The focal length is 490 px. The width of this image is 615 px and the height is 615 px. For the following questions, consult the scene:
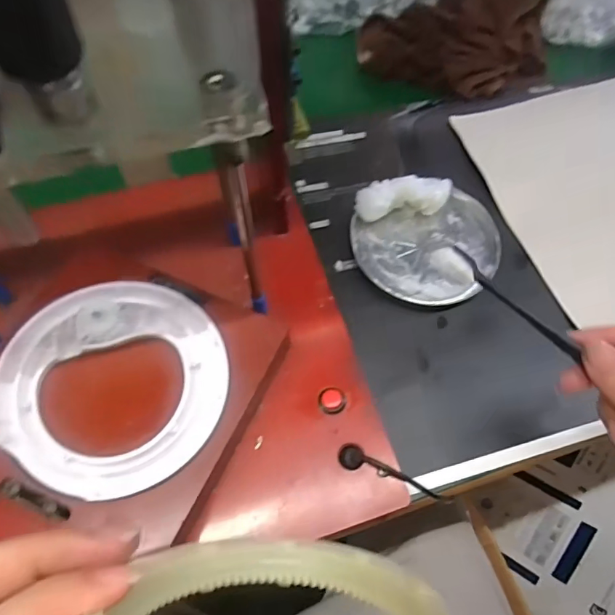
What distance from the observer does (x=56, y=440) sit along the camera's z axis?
0.925ft

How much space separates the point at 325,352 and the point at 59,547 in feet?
0.686

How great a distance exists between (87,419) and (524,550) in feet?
2.773

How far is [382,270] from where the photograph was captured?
42.5cm

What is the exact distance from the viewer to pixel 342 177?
47.6 centimetres

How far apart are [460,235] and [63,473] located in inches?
14.25

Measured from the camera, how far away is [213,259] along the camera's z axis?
0.370 meters

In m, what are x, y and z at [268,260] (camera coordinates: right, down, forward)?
(-0.028, -0.034, 0.374)

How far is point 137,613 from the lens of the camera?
0.553 feet

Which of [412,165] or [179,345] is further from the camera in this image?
[412,165]

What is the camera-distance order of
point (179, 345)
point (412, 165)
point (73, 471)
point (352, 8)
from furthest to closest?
point (352, 8) → point (412, 165) → point (179, 345) → point (73, 471)

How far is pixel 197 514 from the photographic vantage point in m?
0.274

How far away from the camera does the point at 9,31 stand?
161 mm

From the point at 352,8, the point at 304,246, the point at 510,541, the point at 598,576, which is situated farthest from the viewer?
the point at 510,541

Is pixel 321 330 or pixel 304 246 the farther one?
pixel 304 246

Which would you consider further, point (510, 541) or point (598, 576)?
point (510, 541)

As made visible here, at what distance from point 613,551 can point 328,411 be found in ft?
2.445

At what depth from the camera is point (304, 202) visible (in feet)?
1.509

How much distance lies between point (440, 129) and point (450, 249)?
25.5cm

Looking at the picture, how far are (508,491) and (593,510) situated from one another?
147mm

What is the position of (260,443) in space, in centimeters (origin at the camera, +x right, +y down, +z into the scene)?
(-3.0, 8.9, 31.2)

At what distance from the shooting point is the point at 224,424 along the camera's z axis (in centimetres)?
28.9

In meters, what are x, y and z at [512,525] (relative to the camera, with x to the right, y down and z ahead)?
(0.389, 0.415, 0.858)
